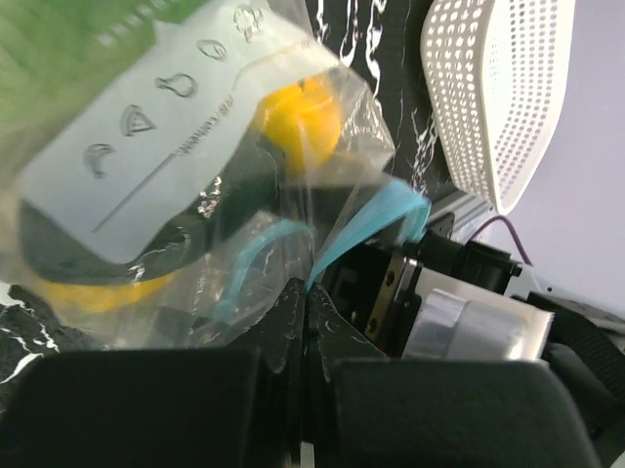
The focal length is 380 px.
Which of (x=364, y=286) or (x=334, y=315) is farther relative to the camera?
(x=364, y=286)

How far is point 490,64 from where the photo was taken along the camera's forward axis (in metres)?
0.551

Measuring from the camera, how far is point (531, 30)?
525 millimetres

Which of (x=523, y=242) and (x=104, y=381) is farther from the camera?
(x=523, y=242)

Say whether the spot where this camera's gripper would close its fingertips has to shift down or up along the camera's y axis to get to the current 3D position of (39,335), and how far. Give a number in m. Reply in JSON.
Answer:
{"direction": "down", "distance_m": 0.040}

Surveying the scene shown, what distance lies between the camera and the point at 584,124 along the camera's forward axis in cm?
62.4

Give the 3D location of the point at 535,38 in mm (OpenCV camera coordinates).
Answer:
(313, -282, 531)

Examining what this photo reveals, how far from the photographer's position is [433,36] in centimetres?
38.9

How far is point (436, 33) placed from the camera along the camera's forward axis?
0.386 metres

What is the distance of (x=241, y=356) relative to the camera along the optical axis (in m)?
0.035

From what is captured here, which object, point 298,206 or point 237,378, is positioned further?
point 298,206

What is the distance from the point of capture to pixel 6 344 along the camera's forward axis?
216mm

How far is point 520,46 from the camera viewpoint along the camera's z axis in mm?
550

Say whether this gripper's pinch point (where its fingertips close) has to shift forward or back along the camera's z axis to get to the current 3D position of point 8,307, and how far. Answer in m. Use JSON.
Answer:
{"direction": "forward", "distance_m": 0.061}

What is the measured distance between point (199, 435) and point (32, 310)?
247mm

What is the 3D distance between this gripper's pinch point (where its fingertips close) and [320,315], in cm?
4.5

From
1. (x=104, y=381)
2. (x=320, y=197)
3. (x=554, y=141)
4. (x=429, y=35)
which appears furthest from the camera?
(x=554, y=141)

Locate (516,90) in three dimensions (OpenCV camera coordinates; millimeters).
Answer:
(328, -239, 611)

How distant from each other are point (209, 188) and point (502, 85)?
0.596 meters

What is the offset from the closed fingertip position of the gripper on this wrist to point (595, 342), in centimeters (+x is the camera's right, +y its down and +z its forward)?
(14.7, 3.5, 4.4)

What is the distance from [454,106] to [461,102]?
0.055 ft

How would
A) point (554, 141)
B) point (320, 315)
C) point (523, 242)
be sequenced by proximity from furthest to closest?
1. point (523, 242)
2. point (554, 141)
3. point (320, 315)

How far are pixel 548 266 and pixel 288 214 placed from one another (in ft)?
2.456

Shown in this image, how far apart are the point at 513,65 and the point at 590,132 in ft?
0.592

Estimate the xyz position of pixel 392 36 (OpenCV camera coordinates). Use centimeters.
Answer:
(7.8, -20.1, 37.7)

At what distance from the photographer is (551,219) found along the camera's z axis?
711 millimetres
